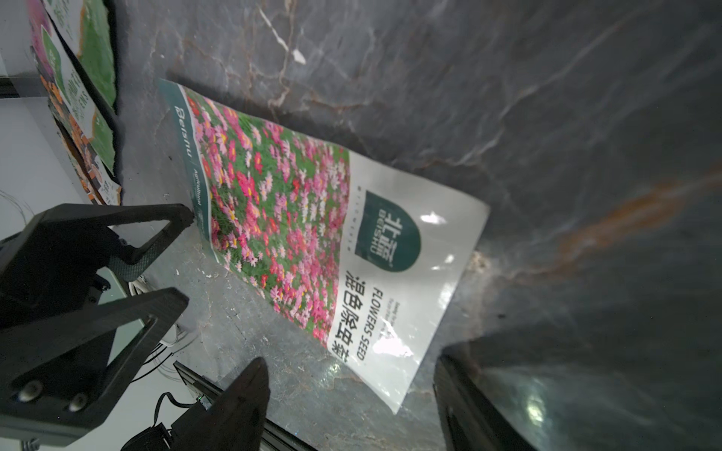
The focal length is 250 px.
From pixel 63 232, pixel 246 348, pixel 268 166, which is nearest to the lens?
pixel 268 166

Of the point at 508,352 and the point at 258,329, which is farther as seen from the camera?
the point at 258,329

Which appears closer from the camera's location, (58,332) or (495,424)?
(495,424)

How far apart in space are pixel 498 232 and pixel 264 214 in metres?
0.104

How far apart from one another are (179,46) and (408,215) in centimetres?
13.4

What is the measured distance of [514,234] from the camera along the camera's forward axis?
64 millimetres

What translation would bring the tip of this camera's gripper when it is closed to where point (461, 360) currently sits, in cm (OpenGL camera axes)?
(3.8, 0.5, 0.5)

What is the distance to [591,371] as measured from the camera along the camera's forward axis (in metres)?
0.066

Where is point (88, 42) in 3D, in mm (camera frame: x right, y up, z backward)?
(-187, 120, -178)

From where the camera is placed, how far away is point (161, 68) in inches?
5.51

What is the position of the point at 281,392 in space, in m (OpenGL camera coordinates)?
(-0.065, -0.142, -0.228)

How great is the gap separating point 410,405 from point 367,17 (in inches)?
5.60

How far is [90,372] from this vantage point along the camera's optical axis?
134 mm

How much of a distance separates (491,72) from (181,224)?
21.3 centimetres

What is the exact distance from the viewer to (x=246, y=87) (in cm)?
10.4

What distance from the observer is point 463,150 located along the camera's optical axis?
6.4 centimetres

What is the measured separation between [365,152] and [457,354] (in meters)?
0.074

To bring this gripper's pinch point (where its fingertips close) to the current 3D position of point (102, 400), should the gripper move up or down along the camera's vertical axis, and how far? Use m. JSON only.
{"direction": "down", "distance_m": 0.034}

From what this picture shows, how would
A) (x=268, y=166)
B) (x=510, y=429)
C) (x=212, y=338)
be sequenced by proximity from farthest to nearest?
(x=212, y=338)
(x=268, y=166)
(x=510, y=429)

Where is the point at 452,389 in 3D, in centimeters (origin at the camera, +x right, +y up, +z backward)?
(3.2, -4.9, -8.0)

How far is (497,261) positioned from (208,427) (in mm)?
84

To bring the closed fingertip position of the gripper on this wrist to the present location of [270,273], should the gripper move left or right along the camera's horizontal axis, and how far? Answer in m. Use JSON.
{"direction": "left", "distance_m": 0.050}

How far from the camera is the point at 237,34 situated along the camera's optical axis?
0.096 meters

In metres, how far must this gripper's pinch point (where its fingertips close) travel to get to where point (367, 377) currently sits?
0.043

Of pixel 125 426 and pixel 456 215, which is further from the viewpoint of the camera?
pixel 125 426

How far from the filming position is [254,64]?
9.6 cm

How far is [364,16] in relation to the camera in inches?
2.61
